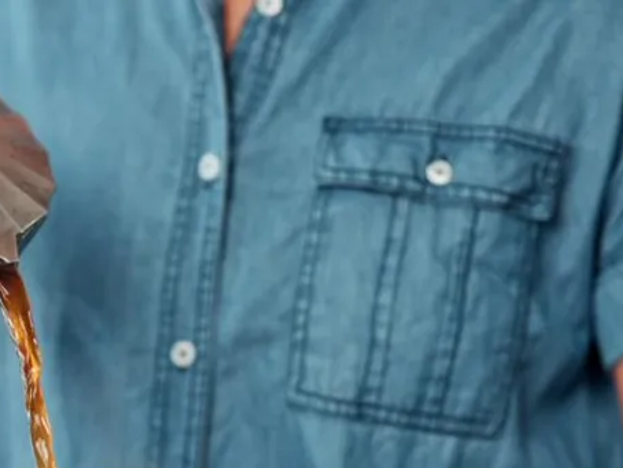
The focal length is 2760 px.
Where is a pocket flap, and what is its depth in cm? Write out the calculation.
Location: (442, 164)
Endpoints: (323, 146), (559, 179)
Span in pixels = √((559 - 323)² + (179 - 146)²) = 238 px
Real span ≈ 10.6 cm
Distance = focal length × real span / span in pixels = 2760 × 10.6 / 238 = 122.9 cm
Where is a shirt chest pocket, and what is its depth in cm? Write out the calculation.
Location: (420, 271)
Endpoints: (382, 422), (456, 125)
Span in pixels = √((456 - 382)² + (422 - 125)²) = 306 px
Real span ≈ 13.6 cm
Distance = focal length × real span / span in pixels = 2760 × 13.6 / 306 = 122.7 cm
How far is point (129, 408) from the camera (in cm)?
125.1
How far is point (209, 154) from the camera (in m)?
1.238
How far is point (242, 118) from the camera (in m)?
1.241
